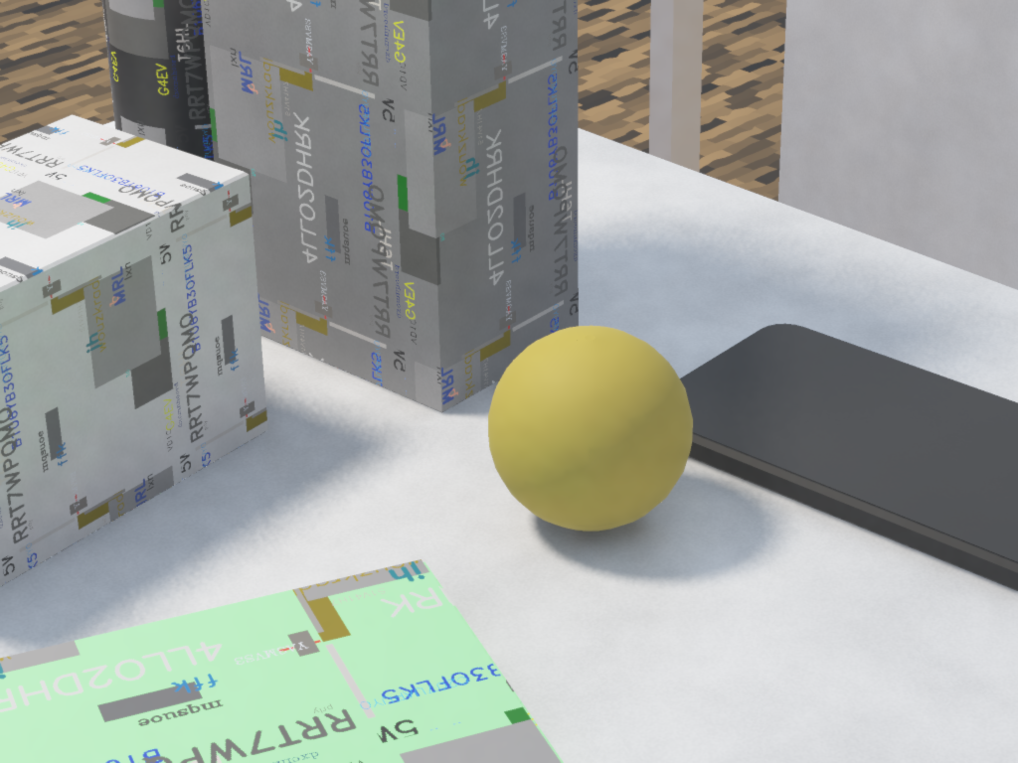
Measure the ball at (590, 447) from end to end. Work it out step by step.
Physical size ~ 5.3 cm
Edge pixels: (590, 326), (590, 531)
Size in pixels = 531 - 326 = 205 px
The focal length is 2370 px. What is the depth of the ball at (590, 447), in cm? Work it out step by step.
Distance = focal length * physical size / size in pixels = 2370 * 5.3 / 205 = 61.3 cm
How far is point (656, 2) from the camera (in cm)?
257.5
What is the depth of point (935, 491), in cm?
63.2
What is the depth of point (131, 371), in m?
0.63
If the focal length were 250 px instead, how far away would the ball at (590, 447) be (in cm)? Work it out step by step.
Distance = focal length * physical size / size in pixels = 250 * 5.3 / 205 = 6.5 cm
